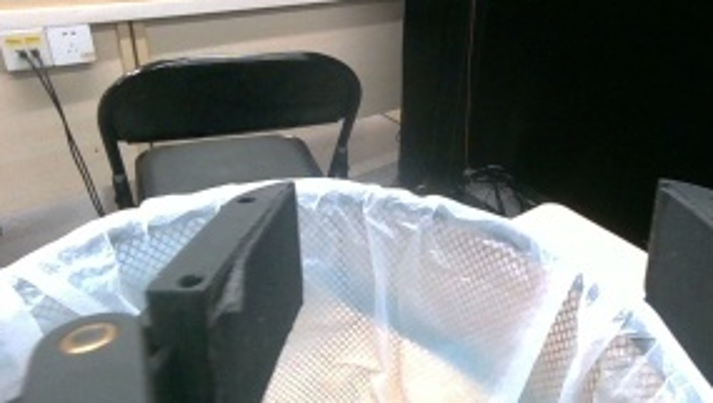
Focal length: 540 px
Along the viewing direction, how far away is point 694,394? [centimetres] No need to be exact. 15 cm
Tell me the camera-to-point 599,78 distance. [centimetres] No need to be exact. 143 cm
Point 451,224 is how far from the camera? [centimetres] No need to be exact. 23 cm
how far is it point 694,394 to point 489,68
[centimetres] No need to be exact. 159 cm
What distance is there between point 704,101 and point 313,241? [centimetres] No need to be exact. 132 cm
